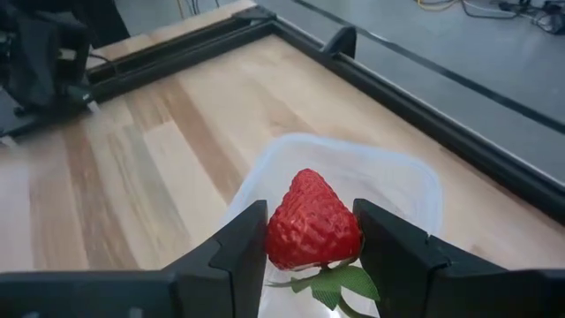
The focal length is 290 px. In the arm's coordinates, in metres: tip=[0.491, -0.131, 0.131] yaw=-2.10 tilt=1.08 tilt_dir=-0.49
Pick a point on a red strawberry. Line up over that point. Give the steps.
Red strawberry: at (312, 228)
Spot straight below the gripper: (311, 209)
Error right in the image ≈ 0.000 m
Error up in the image ≈ -0.013 m
Image right, in the arm's axes = (cos(yaw), sin(yaw)) = (cos(-2.10), sin(-2.10)) = (-0.505, -0.863)
Image up, in the arm's axes = (-sin(yaw), cos(yaw)) = (0.863, -0.505)
Move = error right * image right + error up * image up = 0.000 * (-0.505, -0.863) + (-0.013) * (0.863, -0.505) = (-0.011, 0.007) m
Target = tip + move = (0.491, -0.131) + (-0.011, 0.007) = (0.480, -0.124) m
Length of the move = sqrt((-0.011)^2 + 0.007^2) = 0.013 m
Lined up before the move (within 0.02 m)? 0.013 < 0.02, so yes
